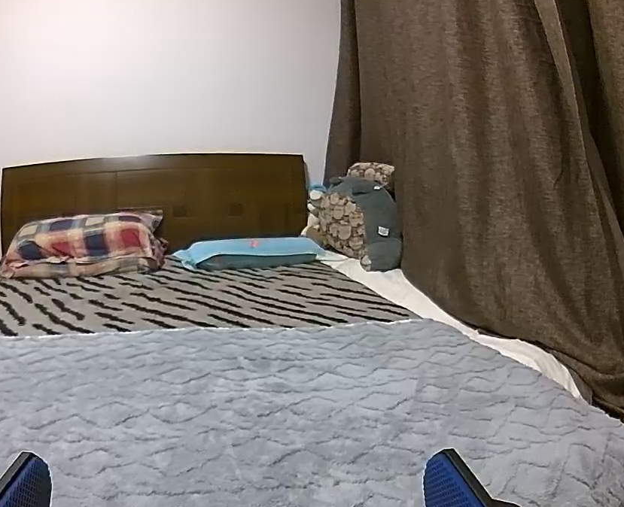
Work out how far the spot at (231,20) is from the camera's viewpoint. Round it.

211 cm from the camera.

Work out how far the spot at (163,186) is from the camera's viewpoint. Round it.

206 cm from the camera.

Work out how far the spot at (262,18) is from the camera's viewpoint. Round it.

215 cm from the camera.

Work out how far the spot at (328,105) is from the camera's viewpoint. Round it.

230 cm from the camera.

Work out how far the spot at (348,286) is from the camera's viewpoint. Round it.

152 cm from the camera.

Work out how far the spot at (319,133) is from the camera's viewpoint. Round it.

231 cm from the camera.

